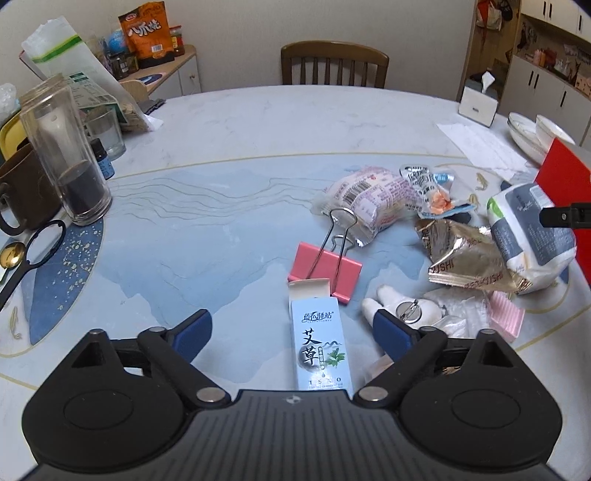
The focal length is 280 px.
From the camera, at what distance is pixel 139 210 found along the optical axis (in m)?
0.278

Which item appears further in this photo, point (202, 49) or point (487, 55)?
point (487, 55)

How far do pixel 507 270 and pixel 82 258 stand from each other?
40.2 cm

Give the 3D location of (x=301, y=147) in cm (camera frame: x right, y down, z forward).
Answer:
(1.3, -13.2, 35.5)

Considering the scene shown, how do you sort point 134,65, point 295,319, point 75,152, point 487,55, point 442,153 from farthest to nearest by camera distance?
point 487,55 > point 134,65 > point 442,153 > point 75,152 > point 295,319

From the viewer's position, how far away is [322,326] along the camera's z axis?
160mm

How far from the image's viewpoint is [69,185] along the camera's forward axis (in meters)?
0.227

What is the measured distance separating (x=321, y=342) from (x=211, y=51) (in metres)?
1.212

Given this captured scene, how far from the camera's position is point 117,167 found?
343 millimetres

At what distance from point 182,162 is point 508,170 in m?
0.515

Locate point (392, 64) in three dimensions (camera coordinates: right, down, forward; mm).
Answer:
(464, -837, 1016)

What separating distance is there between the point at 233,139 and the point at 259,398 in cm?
37.8

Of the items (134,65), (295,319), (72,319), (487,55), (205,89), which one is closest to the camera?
(295,319)

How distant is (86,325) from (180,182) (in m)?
0.196

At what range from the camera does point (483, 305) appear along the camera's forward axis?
0.179 meters

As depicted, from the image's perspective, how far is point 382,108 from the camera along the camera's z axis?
46.5 cm

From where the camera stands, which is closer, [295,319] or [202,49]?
[295,319]

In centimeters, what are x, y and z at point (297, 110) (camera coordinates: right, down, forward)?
(0.9, -23.9, 44.4)

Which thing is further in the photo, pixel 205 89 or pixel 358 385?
pixel 205 89

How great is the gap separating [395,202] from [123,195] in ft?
1.023

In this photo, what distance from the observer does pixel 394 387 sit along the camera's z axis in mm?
61

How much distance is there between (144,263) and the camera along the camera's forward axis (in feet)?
0.754

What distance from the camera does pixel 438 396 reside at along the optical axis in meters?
0.053
